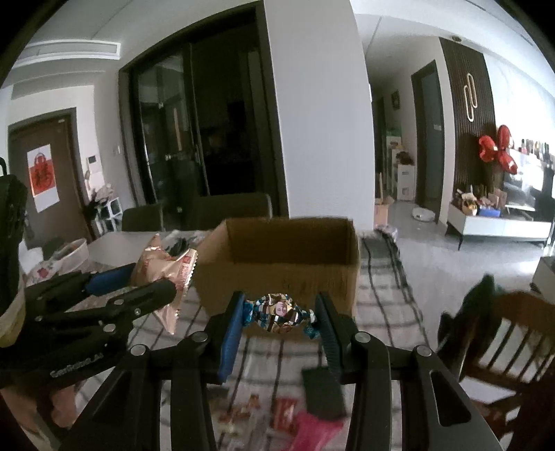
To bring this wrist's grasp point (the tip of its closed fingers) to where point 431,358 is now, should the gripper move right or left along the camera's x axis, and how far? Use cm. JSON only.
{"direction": "right", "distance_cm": 5.4}

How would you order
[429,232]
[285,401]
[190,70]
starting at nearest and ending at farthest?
[285,401] < [190,70] < [429,232]

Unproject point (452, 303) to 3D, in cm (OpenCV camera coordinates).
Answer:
(119.5, 45.3, 108.8)

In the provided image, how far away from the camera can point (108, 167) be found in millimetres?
1631

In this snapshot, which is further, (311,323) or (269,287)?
(269,287)

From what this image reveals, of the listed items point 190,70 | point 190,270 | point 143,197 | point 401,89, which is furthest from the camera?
point 401,89

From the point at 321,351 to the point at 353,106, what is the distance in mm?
1303

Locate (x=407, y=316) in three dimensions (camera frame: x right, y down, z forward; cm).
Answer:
(21.8, 13.4, 30.6)

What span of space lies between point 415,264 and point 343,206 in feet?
2.83

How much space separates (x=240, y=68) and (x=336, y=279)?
5.599ft

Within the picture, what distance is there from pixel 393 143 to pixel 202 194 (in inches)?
131.29

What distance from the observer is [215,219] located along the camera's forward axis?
80.5 cm

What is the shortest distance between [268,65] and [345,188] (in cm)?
96.9

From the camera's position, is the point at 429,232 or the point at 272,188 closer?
the point at 272,188

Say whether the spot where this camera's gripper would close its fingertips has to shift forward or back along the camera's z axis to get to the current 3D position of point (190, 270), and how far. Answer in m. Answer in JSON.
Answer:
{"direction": "forward", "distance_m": 0.022}

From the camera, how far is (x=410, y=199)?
2.97 metres

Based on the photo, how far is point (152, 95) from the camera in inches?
52.81

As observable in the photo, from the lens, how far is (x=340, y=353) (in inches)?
2.65

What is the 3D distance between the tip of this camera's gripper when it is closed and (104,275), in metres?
0.15

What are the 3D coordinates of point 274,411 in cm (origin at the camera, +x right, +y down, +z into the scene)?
(-0.7, 20.8, 19.5)

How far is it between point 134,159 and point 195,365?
2.25 m

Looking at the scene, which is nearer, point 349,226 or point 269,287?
point 269,287

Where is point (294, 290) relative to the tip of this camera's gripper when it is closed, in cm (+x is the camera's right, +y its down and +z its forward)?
(1.5, 2.4, 11.9)

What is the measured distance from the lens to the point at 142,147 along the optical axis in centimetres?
157.7

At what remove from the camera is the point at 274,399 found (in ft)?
0.72

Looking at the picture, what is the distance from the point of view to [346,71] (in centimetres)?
96.4

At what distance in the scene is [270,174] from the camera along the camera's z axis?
149.2cm
